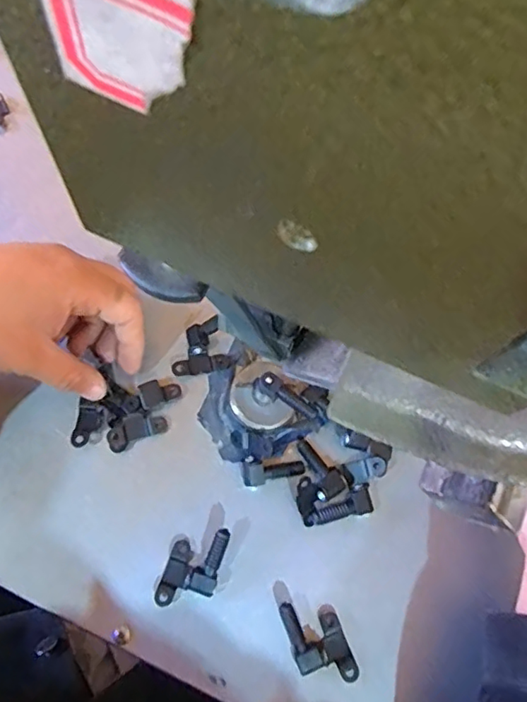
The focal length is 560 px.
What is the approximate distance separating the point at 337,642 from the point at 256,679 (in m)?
0.047

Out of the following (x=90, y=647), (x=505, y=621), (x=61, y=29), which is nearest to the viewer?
(x=61, y=29)

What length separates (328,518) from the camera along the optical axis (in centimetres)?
31.3

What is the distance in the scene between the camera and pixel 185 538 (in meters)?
0.315

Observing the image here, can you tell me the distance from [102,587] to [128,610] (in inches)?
0.75

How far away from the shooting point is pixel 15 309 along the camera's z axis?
0.272m

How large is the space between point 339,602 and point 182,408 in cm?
14.2

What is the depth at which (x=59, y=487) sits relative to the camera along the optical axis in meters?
0.324

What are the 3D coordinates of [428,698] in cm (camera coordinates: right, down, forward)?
(9.0, 18.9, 30.4)

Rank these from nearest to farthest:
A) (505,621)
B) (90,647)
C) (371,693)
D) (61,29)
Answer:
(61,29)
(505,621)
(371,693)
(90,647)

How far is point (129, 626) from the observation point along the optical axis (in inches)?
11.94

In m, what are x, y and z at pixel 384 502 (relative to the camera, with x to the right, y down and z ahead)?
(0.070, 0.088, 0.324)

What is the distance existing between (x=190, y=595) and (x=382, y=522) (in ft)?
0.376

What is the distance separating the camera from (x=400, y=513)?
32.2cm

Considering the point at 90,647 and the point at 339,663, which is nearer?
the point at 339,663

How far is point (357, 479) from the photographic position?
326 millimetres

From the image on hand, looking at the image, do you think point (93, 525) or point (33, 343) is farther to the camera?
point (93, 525)

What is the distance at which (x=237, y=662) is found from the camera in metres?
0.299

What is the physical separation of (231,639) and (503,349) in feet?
0.863

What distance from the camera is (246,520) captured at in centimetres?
31.9

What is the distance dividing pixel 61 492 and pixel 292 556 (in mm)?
138

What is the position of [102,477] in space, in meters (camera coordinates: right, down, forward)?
(-0.094, 0.074, 0.326)

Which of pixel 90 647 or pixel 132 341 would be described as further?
pixel 90 647
